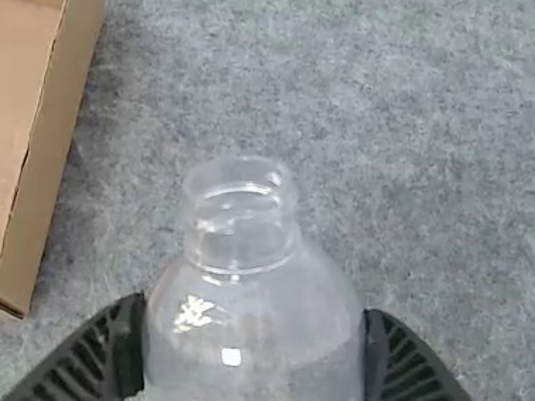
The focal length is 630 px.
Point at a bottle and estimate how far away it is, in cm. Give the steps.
Position in the image: (254, 340)
Edge pixels: (146, 361), (362, 355)
Span in the image = √((362 − 146)² + (361 − 355)²) = 216 px
Real span ≈ 4.4 cm
Depth = focal length × real span ÷ span in the image = 630 × 4.4 ÷ 216 = 12.8 cm
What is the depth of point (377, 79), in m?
0.31
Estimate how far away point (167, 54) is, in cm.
31.0
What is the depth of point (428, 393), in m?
0.11
